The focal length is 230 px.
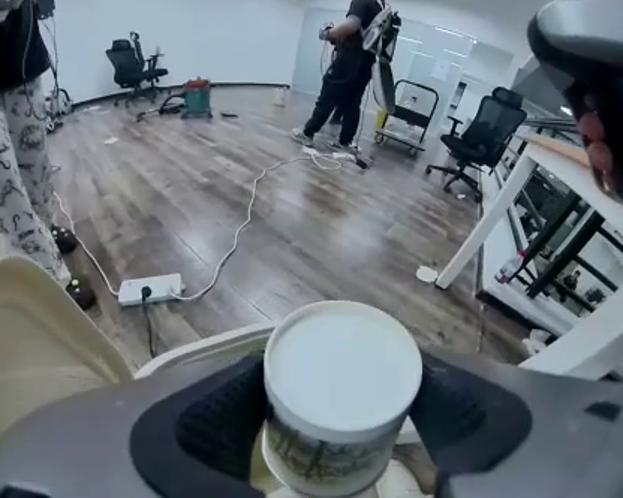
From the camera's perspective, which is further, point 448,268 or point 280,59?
point 280,59

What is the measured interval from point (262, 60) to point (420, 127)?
4714mm

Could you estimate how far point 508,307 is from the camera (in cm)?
80.5

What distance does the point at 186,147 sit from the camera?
1631 mm

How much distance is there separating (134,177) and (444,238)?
2009 millimetres

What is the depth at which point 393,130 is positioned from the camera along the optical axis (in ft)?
8.037

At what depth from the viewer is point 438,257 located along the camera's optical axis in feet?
3.647

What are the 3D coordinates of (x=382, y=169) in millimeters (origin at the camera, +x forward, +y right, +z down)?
(1939, 653, -737)

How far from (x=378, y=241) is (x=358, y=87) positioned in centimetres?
152.7

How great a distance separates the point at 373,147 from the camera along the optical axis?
2455 mm

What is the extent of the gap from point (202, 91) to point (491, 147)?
310.8 centimetres

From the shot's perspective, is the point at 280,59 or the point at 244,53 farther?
the point at 280,59

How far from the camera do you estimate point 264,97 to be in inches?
148.97

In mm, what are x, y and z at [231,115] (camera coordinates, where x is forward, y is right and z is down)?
(2485, -1021, -1646)

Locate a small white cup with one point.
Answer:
(342,370)

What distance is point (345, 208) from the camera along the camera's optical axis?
4.343ft

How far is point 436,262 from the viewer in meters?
1.082

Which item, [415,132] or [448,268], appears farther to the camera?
[415,132]
